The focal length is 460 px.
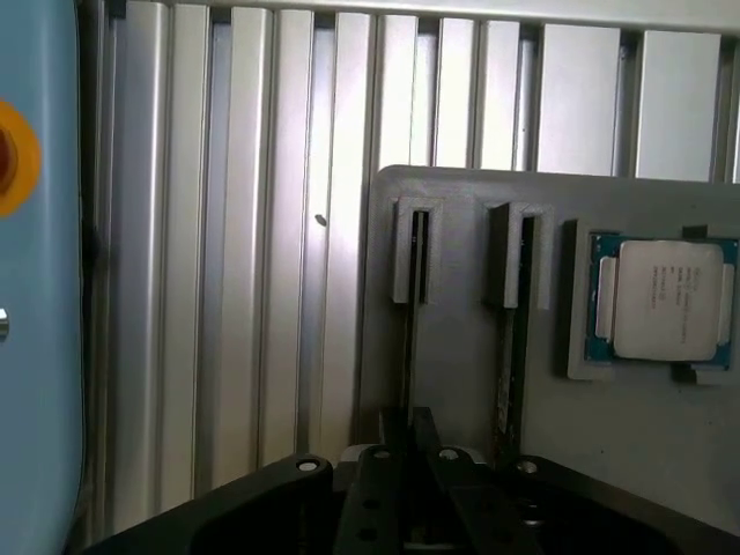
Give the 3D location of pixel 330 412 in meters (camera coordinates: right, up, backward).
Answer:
(-0.015, -0.050, -0.177)

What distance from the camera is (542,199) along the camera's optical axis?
0.556 ft

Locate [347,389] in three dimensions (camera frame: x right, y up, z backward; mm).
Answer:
(-8, -41, -177)

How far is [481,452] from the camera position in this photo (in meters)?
0.172

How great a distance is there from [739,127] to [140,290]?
242 millimetres

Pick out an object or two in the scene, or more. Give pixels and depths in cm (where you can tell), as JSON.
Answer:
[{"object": "processor chip", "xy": [663, 298], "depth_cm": 15.7}, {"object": "orange button", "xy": [14, 160]}, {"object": "grey holder", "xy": [463, 382], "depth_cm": 17.2}, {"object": "ram", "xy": [409, 312], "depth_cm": 16.0}]

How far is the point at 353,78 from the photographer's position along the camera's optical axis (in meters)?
0.174

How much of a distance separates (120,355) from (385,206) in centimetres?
11.7

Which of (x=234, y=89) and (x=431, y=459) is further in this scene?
(x=234, y=89)

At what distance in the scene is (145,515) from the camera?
0.177 meters

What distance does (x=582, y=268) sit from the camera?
0.525ft

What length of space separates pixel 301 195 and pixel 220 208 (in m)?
0.032

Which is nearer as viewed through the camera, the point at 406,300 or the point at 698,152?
the point at 406,300

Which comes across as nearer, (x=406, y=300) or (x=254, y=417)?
(x=406, y=300)

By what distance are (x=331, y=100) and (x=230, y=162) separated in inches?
1.80

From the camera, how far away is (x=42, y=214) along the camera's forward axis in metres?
0.134

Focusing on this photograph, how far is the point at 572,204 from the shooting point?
169mm

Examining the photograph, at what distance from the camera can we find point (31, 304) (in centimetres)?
13.5
